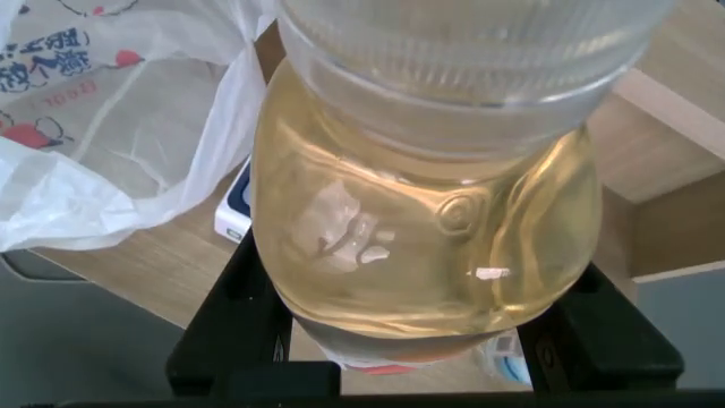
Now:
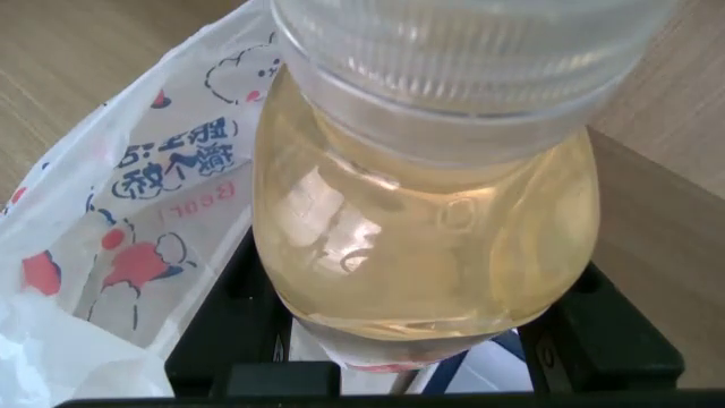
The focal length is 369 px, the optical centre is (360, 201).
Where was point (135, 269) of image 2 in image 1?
[21, 143]
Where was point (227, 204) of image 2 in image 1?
[90, 96]
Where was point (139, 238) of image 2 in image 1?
[18, 122]
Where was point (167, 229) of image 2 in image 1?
[41, 114]
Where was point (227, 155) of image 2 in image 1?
[83, 60]
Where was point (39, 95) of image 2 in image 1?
out of view
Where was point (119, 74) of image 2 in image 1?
out of view
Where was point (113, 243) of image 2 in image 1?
out of view
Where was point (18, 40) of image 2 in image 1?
out of view
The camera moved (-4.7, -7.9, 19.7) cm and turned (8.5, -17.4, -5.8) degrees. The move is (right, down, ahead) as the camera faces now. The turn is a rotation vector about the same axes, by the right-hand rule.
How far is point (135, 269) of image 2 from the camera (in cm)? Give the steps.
In image 1: (21, 143)
Lens distortion: small
Without the rotation = (21, 143) rotated by (-8.5, 17.4, 5.8) degrees = (193, 182)
Disparity in y = 182 - 269 = -87 px
Pixels from centre = 182 - 201 = -19 px
Depth = (focal length * move down - pixels from centre * move ahead) / disparity = (369 * (-7.9) - (-19) * 19.7) / (-87) = (-2915.1 - (-374.3)) / (-87) = -2540.8 / (-87) = 29.2 cm
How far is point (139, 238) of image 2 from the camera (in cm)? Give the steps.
In image 1: (18, 122)
Lens distortion: small
Without the rotation = (18, 122) rotated by (-8.5, 17.4, 5.8) degrees = (194, 165)
Disparity in y = 165 - 238 = -73 px
Pixels from centre = 165 - 201 = -36 px
Depth = (focal length * move down - pixels from centre * move ahead) / disparity = (369 * (-7.9) - (-36) * 19.7) / (-73) = (-2915.1 - (-709.2)) / (-73) = -2205.9 / (-73) = 30.2 cm
